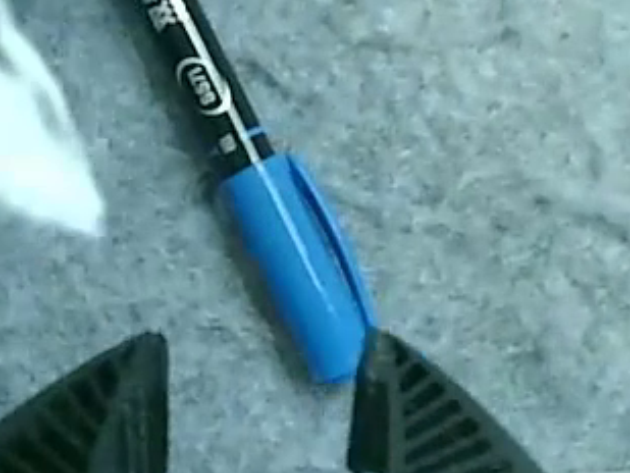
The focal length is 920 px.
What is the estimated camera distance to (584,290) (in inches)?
6.80

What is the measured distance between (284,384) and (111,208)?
0.144 ft

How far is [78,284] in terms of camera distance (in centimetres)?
16.0

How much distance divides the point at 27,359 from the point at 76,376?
0.154ft

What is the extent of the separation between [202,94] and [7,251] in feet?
0.147

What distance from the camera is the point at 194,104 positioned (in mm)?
155

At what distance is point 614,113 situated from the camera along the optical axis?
0.175 metres

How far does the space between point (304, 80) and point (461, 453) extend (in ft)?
0.273

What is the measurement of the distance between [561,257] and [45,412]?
102mm

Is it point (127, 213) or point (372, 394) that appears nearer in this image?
point (372, 394)

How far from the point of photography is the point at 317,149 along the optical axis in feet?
0.548

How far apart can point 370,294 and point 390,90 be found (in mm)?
38

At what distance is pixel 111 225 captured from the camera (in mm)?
161

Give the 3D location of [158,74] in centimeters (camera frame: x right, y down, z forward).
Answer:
(-2.8, -2.9, 16.4)

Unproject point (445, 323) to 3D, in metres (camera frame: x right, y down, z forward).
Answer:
(0.023, 0.016, 0.169)

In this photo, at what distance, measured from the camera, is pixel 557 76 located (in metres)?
0.174

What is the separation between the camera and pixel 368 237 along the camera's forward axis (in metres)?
0.168

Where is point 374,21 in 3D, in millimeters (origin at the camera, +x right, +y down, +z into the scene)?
(11, -40, 170)

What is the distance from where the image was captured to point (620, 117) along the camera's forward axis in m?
0.175

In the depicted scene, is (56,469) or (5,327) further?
(5,327)

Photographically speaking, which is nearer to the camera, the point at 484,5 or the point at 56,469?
the point at 56,469
